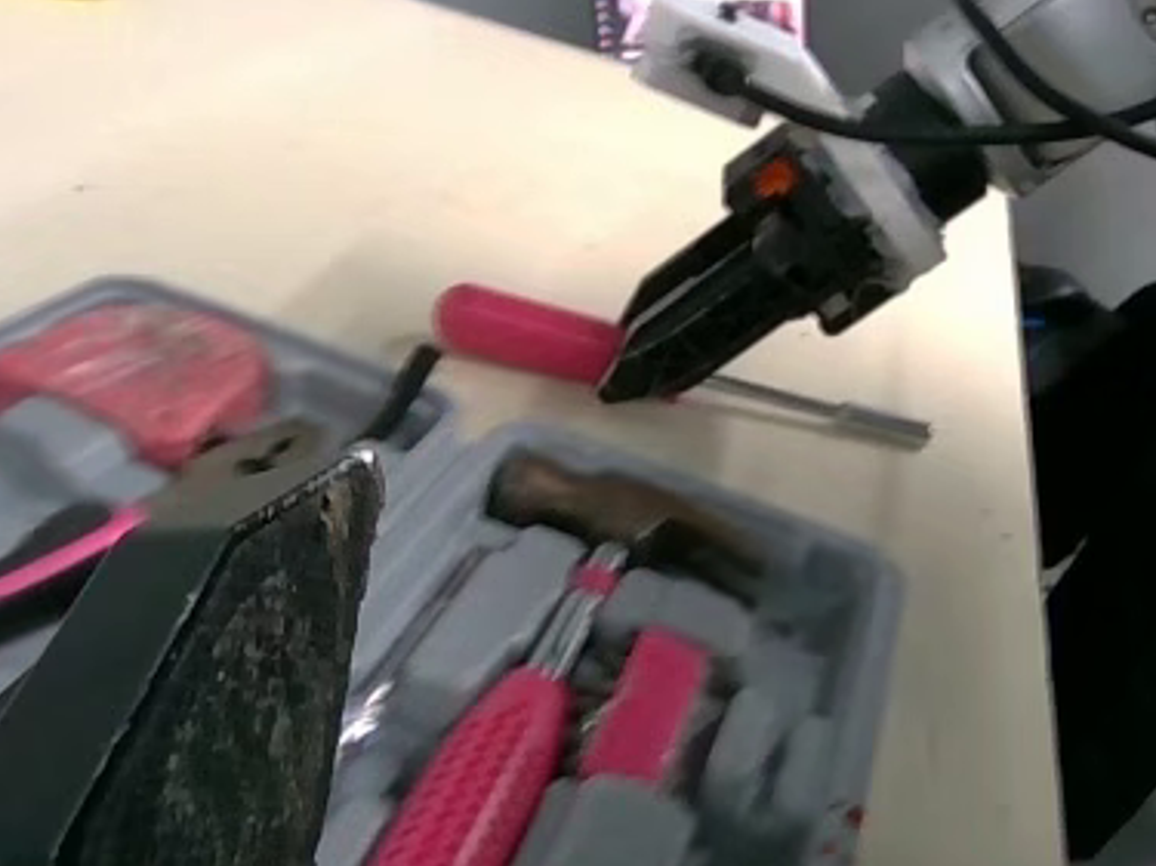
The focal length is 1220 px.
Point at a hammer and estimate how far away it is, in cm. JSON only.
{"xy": [602, 506], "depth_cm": 30.9}
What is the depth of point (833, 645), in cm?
29.3
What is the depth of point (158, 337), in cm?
32.3
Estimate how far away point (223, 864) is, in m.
0.07
